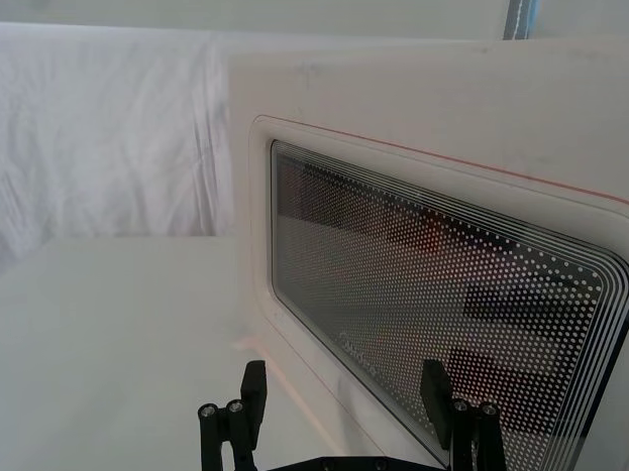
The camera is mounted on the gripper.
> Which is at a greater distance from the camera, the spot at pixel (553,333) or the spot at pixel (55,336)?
The spot at pixel (55,336).
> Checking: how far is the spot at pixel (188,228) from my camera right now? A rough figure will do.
0.71 metres.
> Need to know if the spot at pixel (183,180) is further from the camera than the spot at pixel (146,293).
Yes.
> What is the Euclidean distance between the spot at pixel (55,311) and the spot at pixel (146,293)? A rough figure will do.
0.09 metres.
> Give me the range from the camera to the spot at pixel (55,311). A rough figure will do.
0.44 metres.
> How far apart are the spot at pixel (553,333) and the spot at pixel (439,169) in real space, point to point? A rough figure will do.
0.07 metres.
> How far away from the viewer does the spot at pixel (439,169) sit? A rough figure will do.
0.15 metres.
